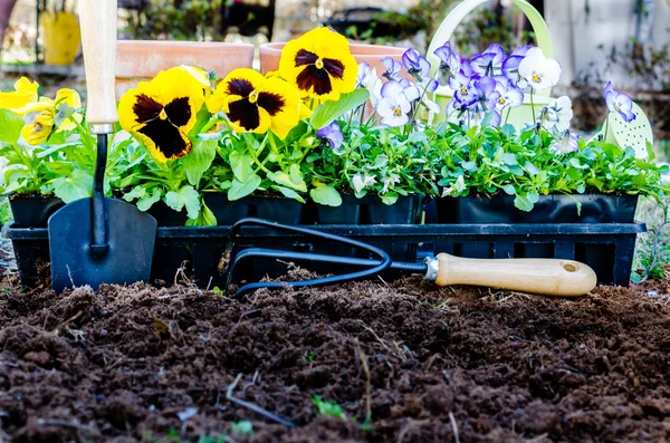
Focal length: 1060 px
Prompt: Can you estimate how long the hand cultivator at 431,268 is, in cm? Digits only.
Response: 29.4

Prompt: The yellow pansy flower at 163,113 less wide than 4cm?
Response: no

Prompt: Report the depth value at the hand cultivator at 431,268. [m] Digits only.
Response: 0.838

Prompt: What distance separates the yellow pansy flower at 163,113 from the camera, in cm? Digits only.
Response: 81.7

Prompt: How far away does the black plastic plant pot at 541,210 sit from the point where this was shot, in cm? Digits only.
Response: 88.4

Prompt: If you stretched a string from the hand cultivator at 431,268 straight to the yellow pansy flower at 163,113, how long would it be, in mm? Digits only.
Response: 242

